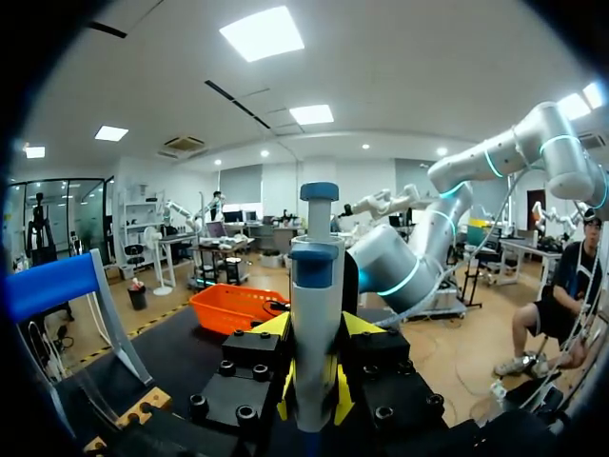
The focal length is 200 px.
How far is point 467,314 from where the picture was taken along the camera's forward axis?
5.460ft

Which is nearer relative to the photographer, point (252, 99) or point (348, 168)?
point (252, 99)

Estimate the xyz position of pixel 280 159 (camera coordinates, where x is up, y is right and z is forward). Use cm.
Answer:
(210.9, -91.4, 508.0)

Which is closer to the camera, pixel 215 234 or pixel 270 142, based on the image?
pixel 215 234

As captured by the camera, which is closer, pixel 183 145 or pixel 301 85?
pixel 301 85

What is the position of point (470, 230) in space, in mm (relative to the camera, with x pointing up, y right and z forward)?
(89, 1895, 1919)

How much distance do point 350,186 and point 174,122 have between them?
13.961ft

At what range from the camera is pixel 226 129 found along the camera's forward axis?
9.696 feet

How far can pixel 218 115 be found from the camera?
2.407 m

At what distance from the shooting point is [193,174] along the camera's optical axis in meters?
4.866

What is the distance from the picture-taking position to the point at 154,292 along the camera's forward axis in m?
2.187

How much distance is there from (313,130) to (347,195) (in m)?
2.092

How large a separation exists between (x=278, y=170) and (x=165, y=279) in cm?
404.6

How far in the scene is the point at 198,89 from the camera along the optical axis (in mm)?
1612

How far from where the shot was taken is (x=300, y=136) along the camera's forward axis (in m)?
3.520

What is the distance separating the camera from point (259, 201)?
5.589m

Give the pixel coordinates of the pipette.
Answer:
(316, 287)

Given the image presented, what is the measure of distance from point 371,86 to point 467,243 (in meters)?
2.214
